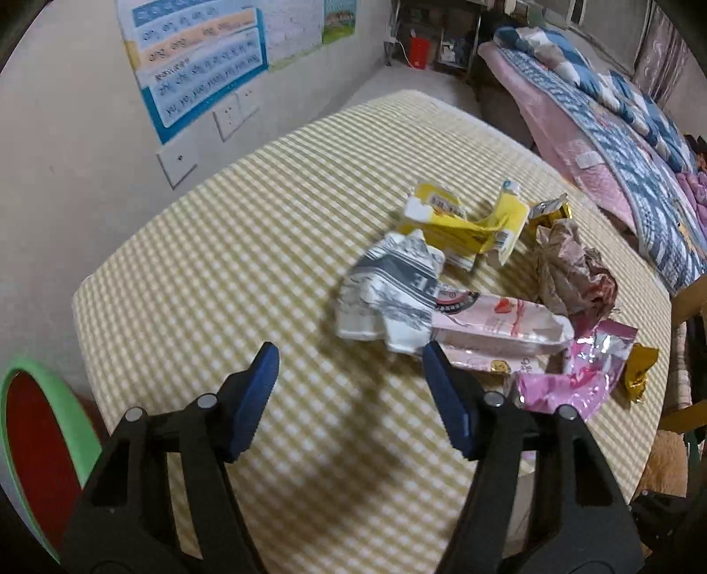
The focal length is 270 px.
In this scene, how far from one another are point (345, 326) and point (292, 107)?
35.36 inches

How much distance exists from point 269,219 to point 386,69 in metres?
2.018

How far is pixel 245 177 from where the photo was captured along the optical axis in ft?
0.756

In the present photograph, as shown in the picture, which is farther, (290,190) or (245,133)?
(245,133)

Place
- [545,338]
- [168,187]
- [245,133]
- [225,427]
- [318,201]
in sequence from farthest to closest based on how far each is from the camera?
[245,133] > [168,187] > [318,201] > [545,338] > [225,427]

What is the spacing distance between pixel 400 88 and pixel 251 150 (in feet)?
4.050

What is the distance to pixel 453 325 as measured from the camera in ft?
0.437

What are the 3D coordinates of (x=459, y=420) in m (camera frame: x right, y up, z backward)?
(0.033, -0.043, -0.070)

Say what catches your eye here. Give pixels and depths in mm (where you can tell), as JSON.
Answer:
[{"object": "gold wrapper", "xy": [639, 371]}, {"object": "pink packet", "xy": [499, 331], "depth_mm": 131}, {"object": "yellow carton", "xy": [460, 225], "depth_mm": 162}, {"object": "pink foil bag", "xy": [575, 371]}, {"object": "crumpled grey-white wrapper", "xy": [389, 292], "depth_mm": 134}, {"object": "round checked table", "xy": [248, 230], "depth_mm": 200}]

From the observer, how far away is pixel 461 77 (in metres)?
1.610

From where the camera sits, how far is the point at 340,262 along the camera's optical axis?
0.187 metres

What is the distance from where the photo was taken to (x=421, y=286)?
0.460ft

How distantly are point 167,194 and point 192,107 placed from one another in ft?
0.608

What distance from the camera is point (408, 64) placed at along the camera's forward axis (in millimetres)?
1628

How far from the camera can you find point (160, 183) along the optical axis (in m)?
0.407

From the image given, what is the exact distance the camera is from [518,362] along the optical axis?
0.134 m

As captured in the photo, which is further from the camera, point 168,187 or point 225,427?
point 168,187

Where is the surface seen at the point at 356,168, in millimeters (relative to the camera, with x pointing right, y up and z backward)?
(5, 101, -238)
